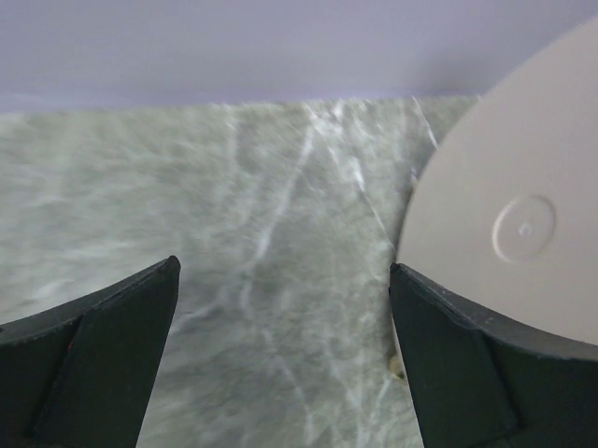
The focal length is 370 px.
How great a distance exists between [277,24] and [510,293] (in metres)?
0.217

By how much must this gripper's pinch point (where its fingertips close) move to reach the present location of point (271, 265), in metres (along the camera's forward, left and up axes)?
(0.126, 0.014, -0.012)

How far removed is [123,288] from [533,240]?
18.7 cm

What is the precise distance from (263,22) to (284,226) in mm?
142

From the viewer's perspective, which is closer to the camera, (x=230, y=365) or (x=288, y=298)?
(x=230, y=365)

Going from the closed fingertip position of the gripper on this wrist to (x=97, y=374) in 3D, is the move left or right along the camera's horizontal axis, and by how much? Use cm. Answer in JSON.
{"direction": "left", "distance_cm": 4.4}

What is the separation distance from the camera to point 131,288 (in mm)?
108

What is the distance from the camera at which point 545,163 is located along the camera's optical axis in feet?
0.601

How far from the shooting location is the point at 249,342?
0.256 meters

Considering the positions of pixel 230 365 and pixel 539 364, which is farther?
pixel 230 365

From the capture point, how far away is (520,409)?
0.063 m

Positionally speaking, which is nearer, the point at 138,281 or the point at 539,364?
the point at 539,364

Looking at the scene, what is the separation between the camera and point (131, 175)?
256mm

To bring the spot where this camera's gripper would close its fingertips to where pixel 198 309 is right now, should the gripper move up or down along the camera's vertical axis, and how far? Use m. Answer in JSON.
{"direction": "down", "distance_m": 0.039}

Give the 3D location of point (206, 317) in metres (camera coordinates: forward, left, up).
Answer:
(0.251, 0.062, -0.063)

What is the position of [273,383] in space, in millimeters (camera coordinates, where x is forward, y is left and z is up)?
(255, 17, -110)

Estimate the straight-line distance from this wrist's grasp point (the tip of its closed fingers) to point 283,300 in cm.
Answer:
12.8

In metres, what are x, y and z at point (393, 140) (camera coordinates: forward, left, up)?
(0.345, -0.091, 0.081)

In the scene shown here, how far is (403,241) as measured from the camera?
11.79 inches

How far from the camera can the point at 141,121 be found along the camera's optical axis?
267 mm

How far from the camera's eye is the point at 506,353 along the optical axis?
0.067 metres

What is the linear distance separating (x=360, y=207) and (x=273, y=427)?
0.182 meters

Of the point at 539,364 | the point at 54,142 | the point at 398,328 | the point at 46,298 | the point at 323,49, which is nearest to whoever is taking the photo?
the point at 539,364

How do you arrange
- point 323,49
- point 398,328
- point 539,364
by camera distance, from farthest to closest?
point 323,49 → point 398,328 → point 539,364

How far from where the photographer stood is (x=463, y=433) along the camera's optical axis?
8.3cm

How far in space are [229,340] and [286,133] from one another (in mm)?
170

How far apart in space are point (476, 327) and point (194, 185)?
0.743 feet
